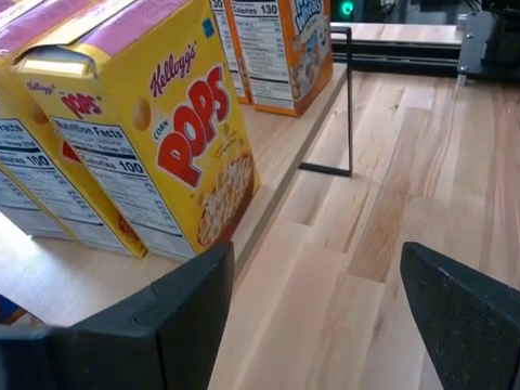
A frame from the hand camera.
Swinging the camera right or left would put the yellow box at (140, 104) farther from the centre of view. Which is it? right
Scanning sideways across the image, starting from which edge, left or right, would the yellow box at (140, 104) turn up later? right
